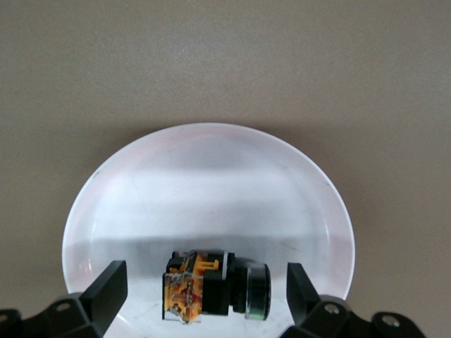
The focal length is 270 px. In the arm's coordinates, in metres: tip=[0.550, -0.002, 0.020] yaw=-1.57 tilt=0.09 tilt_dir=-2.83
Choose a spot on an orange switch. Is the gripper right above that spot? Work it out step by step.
Orange switch: pixel (215, 285)
Where the gripper would land: (210, 254)
Error right in the image ≈ 0.003 m
Error up in the image ≈ -0.011 m
Image right, in the arm's axes = (cos(yaw), sin(yaw)) = (cos(-1.57), sin(-1.57)) = (0.001, -1.000)
Image up, in the arm's axes = (-sin(yaw), cos(yaw)) = (1.000, 0.001)
Move = error right × image right + error up × image up = 0.003 × (0.001, -1.000) + (-0.011) × (1.000, 0.001) = (-0.011, -0.003) m
Target = tip + move = (0.550, -0.002) + (-0.011, -0.003) = (0.539, -0.005) m
Length of the move = √((-0.011)² + (-0.003)²) = 0.011 m
Lined up (within 0.02 m)? 0.011 < 0.02, so yes
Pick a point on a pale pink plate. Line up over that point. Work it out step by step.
Pale pink plate: pixel (212, 182)
Where the gripper would land: (210, 254)
Error right in the image ≈ 0.002 m
Error up in the image ≈ 0.047 m
Image right, in the arm's axes = (cos(yaw), sin(yaw)) = (cos(-1.57), sin(-1.57)) = (0.001, -1.000)
Image up, in the arm's axes = (-sin(yaw), cos(yaw)) = (1.000, 0.001)
Move = error right × image right + error up × image up = 0.002 × (0.001, -1.000) + 0.047 × (1.000, 0.001) = (0.047, -0.002) m
Target = tip + move = (0.550, -0.002) + (0.047, -0.002) = (0.597, -0.004) m
Length of the move = √(0.047² + (-0.002)²) = 0.047 m
Lined up already (within 0.02 m)? 0.047 ≥ 0.02, so no
